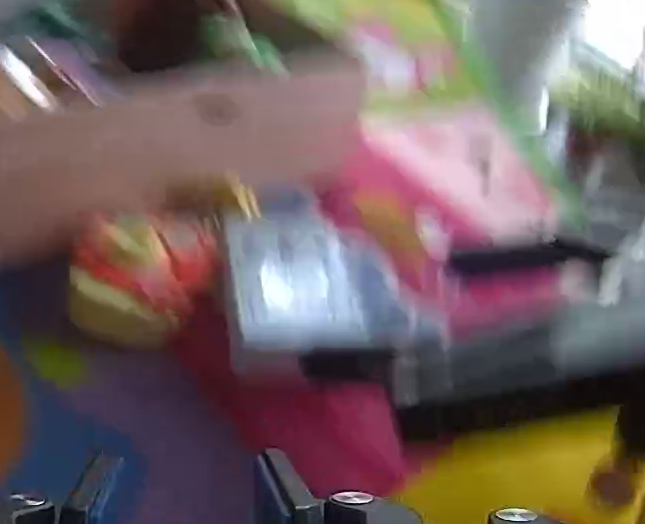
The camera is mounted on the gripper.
**Question:** I need to know which is nearer the camera, point x=21, y=166 or point x=344, y=47. Answer in JSON.
**Answer:** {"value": "point x=21, y=166"}

**Question:** I need to know which is nearer the camera, point x=138, y=233 or point x=224, y=0. Answer in JSON.
**Answer:** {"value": "point x=138, y=233"}

**Question:** I need to know which is nearer the camera, point x=304, y=519 or point x=217, y=370. Answer in JSON.
**Answer:** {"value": "point x=304, y=519"}

**Question:** At what distance from the camera does point x=632, y=122 appear (centimeters)? Answer in JSON.
**Answer:** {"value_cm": 158.0}

